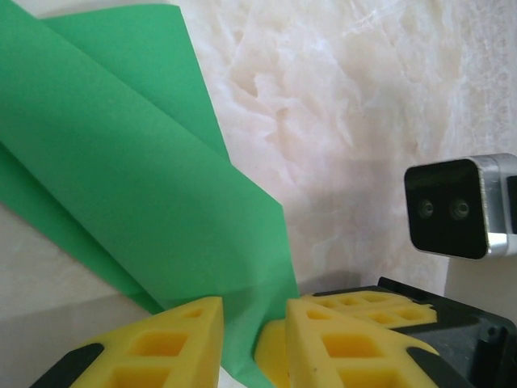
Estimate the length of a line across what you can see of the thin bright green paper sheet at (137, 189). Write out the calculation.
True span ≈ 4.0 cm
Edges: (92, 236), (192, 134)
Span in the image = √((192 − 92)² + (236 − 134)²) = 143 px
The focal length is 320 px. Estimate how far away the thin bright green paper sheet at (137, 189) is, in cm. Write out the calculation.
Distance = focal length × true span / span in the image = 320 × 4.0 / 143 = 9.0 cm
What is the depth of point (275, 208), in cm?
11.7
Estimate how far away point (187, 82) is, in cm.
10.5
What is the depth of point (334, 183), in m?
0.16
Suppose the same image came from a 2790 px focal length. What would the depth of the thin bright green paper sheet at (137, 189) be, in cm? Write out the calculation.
Distance = focal length × true span / span in the image = 2790 × 4.0 / 143 = 78.0 cm
